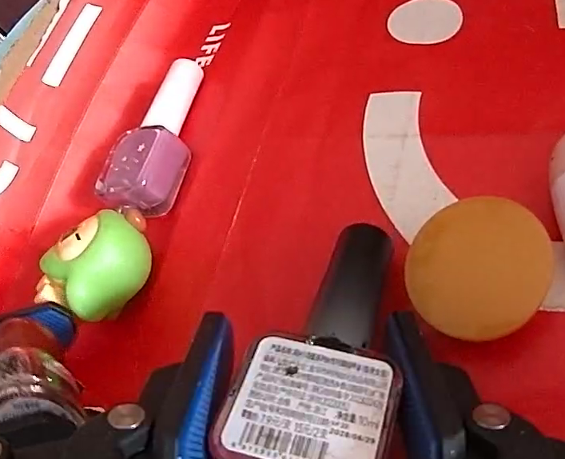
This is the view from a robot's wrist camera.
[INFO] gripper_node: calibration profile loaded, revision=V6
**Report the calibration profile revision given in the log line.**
Revision V6

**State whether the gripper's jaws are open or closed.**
The gripper's jaws are open, with a bottle between them.

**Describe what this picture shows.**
A gripper with blue-edged jaws is around a dark-capped bottle on a red surface with white markings, near a purple nail polish bottle, a green toy figure and a round orange object.

**Need to know the nearer one: point (561, 182) or the lilac polish bottle at (144, 169).**
point (561, 182)

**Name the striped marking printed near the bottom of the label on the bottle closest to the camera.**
A black barcode

**Camera-to-orange ball at (479, 267) range? No need to be exact. Don't use digits.**
one hundred eight millimetres

